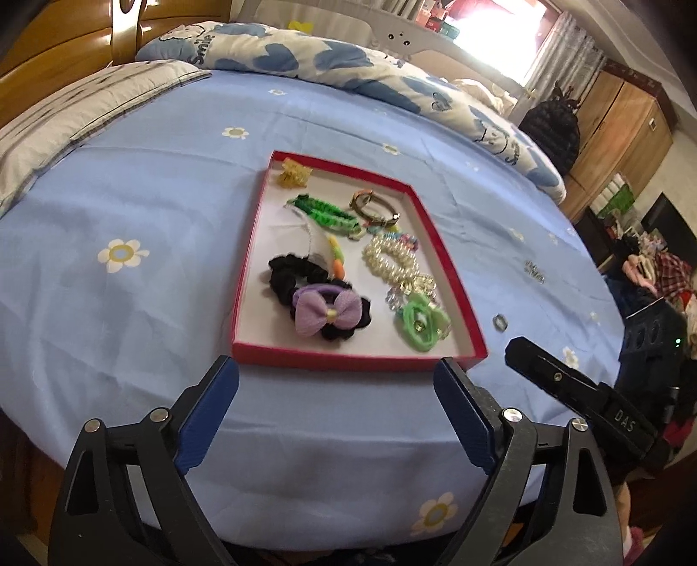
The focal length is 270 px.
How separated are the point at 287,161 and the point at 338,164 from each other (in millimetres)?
77

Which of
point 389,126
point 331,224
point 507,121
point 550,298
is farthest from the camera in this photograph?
point 507,121

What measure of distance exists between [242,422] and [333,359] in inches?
2.84

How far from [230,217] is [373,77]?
0.826 meters

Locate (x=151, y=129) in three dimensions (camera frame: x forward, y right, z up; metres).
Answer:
(0.324, -0.320, 0.274)

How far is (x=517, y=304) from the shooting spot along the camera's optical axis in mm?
337

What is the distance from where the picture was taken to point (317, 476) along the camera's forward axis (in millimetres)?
141

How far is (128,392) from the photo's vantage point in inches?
4.98

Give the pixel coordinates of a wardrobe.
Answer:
(618, 122)

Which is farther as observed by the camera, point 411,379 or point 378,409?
point 411,379

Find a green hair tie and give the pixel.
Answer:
[423, 325]

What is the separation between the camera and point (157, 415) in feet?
0.211

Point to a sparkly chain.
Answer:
[533, 270]

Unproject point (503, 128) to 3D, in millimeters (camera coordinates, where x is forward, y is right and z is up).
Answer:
(863, 738, 702)

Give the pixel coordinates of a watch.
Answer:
(375, 208)

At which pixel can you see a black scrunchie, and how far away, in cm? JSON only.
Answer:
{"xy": [288, 279], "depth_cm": 20.7}

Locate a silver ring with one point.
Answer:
(500,322)

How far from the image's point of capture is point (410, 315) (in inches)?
9.22

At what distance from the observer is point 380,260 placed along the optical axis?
0.272 m

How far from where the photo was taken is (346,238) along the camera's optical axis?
0.293 meters

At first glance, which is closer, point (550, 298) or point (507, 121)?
point (550, 298)

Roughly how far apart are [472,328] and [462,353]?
0.027 meters

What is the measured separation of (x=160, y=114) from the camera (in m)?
0.361
